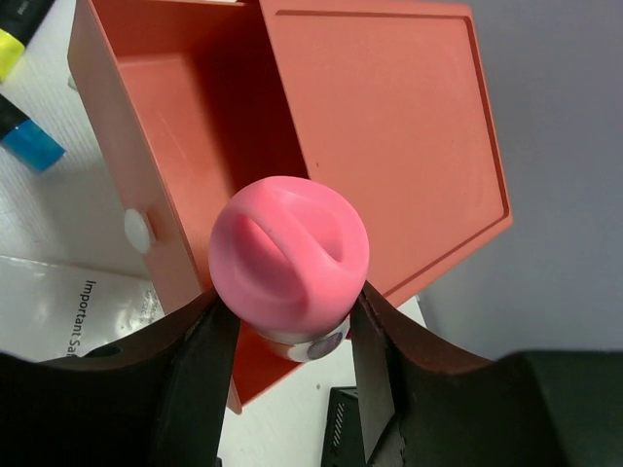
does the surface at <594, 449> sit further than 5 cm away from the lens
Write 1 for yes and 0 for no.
0
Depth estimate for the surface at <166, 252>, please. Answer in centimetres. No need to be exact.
17
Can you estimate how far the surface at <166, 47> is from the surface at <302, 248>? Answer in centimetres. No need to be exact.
17
